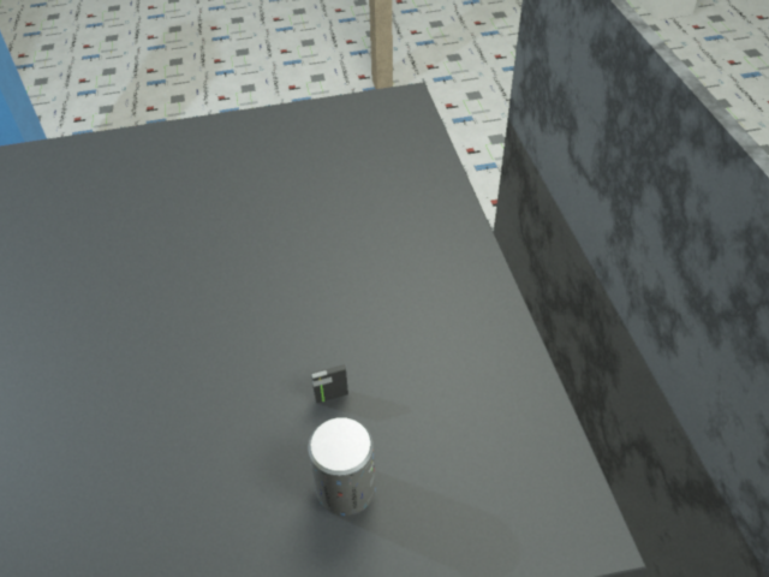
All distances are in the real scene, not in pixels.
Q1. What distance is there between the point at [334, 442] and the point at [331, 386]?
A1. ~15.4 centimetres

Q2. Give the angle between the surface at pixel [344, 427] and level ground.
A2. ~0 deg

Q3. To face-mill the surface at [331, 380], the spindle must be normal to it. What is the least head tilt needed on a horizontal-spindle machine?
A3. ~1 deg

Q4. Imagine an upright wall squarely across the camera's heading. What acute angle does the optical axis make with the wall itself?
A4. ~42 deg

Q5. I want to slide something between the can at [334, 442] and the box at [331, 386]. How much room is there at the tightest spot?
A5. ~9.6 centimetres

